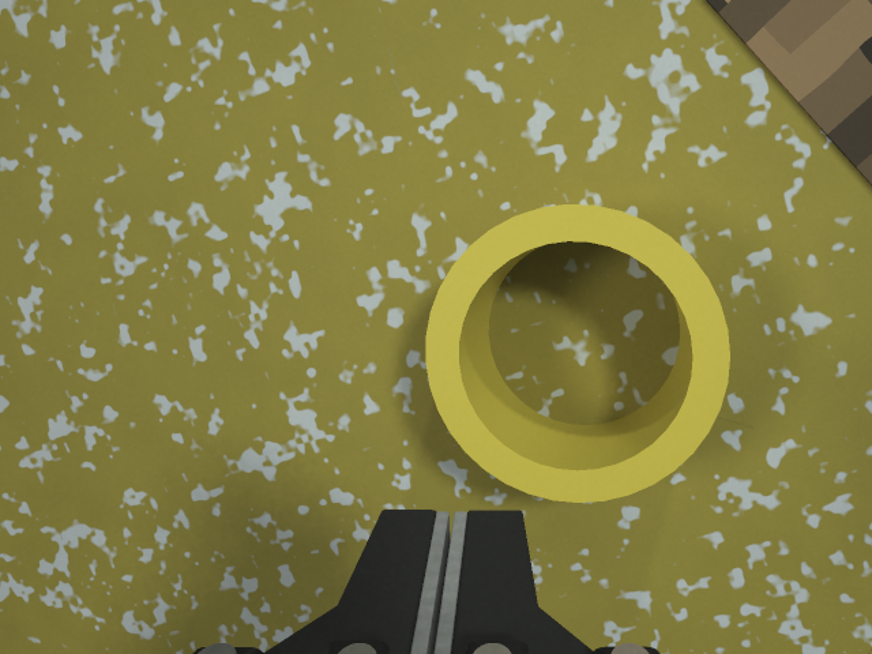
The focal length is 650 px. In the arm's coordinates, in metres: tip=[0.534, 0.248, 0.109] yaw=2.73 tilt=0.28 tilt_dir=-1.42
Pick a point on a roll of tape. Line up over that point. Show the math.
Roll of tape: pixel (541, 439)
Where the gripper would land: (558, 346)
Gap right in the picture: about -0.003 m
Gap up in the picture: about -0.030 m
Picture right, in the arm's axes = (cos(yaw), sin(yaw)) = (cos(2.73), sin(2.73)) = (-0.916, 0.400)
Picture up, in the arm's axes = (-sin(yaw), cos(yaw)) = (-0.400, -0.916)
Move = gap right * picture right + gap up * picture up = -0.003 * (-0.916, 0.400) + (-0.030) * (-0.400, -0.916) = (0.015, 0.026) m
Target = tip + move = (0.534, 0.248) + (0.015, 0.026) = (0.549, 0.274) m
Length of the move = sqrt(0.015^2 + 0.026^2) = 0.030 m
Lined up before the move (within 0.02 m)? 0.030 >= 0.02, so no
